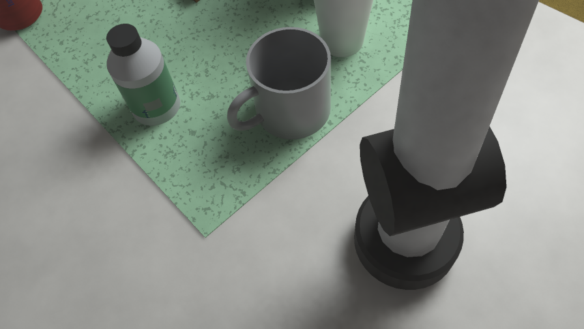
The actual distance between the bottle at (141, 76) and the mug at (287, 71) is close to 6 inches.
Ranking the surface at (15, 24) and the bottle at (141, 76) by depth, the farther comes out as the surface at (15, 24).
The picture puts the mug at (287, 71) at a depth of 23 inches.
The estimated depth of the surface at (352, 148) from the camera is 22 inches.
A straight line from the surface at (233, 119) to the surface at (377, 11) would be 10 inches long.
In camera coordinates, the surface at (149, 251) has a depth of 20 inches.
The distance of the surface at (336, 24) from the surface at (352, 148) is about 5 inches.
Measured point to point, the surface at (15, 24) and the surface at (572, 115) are 26 inches apart.
